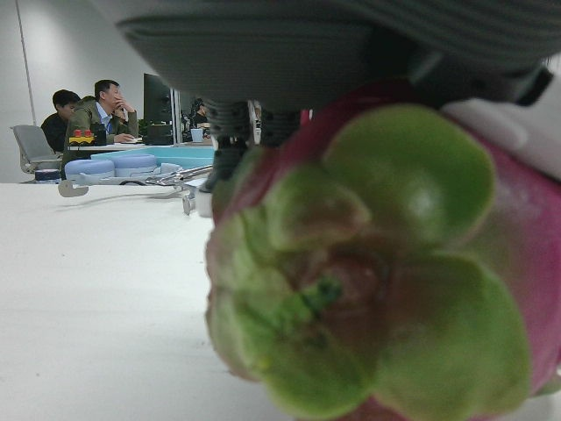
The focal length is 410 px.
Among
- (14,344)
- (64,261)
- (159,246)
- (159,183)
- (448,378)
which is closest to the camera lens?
(448,378)

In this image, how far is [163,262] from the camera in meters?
0.320

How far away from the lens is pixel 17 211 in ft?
1.619

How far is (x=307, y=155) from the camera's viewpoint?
78mm

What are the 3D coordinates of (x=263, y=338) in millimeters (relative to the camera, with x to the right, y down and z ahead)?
(-3, 24, 74)

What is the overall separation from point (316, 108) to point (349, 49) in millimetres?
17

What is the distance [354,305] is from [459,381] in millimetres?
20

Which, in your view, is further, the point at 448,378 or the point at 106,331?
the point at 106,331

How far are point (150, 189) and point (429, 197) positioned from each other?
23.50 inches

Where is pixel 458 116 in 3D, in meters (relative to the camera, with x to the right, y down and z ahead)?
(0.032, -0.017, 0.073)

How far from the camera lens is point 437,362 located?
0.065m

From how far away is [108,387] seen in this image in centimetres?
17.5

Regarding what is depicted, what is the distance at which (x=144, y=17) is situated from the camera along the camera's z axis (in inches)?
2.93

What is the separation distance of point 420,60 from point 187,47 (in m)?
0.044

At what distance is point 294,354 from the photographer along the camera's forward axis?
7.1cm

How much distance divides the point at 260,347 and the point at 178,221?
381 mm

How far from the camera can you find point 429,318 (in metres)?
0.066

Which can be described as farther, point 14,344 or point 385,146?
point 14,344

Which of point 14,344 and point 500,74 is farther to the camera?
point 14,344

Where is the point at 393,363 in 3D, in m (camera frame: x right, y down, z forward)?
(0.018, 0.026, 0.067)

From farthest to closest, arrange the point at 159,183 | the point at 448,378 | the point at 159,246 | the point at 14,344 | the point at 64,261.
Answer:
the point at 159,183 → the point at 159,246 → the point at 64,261 → the point at 14,344 → the point at 448,378

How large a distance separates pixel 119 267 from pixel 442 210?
290 mm

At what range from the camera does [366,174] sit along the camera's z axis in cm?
7.0
